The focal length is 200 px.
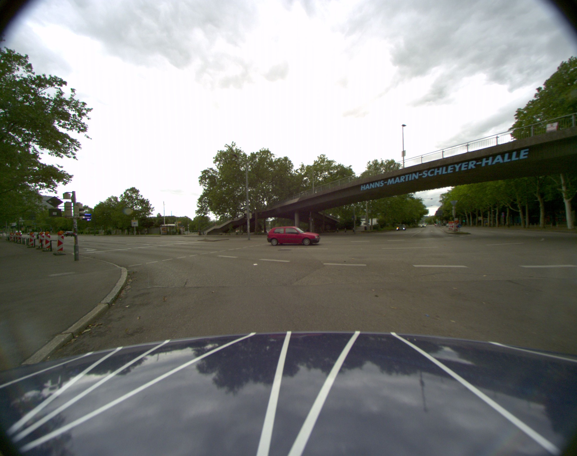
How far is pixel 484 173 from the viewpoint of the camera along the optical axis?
55.9ft

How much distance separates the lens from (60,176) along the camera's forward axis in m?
24.1

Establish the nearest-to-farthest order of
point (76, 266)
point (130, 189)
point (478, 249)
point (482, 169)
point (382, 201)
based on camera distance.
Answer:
point (76, 266) < point (478, 249) < point (482, 169) < point (382, 201) < point (130, 189)

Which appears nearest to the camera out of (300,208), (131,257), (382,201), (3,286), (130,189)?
(3,286)

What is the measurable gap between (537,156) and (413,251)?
40.3 ft

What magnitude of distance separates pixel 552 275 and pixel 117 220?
91.0 metres

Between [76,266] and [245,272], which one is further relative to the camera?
[76,266]

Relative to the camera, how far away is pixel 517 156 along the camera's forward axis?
45.9 feet

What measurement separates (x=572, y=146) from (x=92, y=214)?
339 feet

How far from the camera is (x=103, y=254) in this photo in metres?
14.2

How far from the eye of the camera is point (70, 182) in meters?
26.0

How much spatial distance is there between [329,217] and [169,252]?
1847 inches

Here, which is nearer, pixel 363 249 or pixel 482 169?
pixel 363 249

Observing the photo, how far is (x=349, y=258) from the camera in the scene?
8.72 metres

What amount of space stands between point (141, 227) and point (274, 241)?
66680mm

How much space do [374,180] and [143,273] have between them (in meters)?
21.8

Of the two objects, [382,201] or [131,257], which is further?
[382,201]

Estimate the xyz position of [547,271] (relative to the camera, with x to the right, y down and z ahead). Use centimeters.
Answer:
(726, 116, 571)

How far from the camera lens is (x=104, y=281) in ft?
20.3

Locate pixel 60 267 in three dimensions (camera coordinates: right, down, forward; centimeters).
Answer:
(-1043, 170, 923)

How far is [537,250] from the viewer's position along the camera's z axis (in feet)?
30.0

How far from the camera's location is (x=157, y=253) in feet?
42.6

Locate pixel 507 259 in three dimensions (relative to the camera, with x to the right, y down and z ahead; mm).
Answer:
(7985, 1071, 7428)
